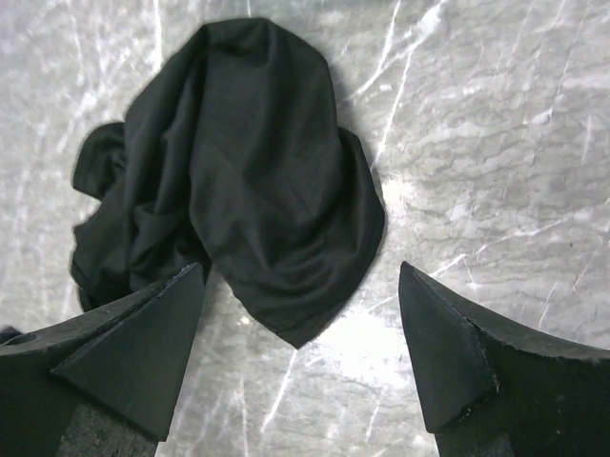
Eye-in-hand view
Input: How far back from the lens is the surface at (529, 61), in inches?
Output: 9.4 in
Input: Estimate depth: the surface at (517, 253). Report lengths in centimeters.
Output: 24.0 cm
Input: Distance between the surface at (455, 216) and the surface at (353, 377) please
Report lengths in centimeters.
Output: 14.3 cm
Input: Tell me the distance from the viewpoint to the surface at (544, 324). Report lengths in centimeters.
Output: 23.3 cm
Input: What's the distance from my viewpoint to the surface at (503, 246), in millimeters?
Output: 243 mm
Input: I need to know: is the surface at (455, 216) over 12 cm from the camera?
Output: yep
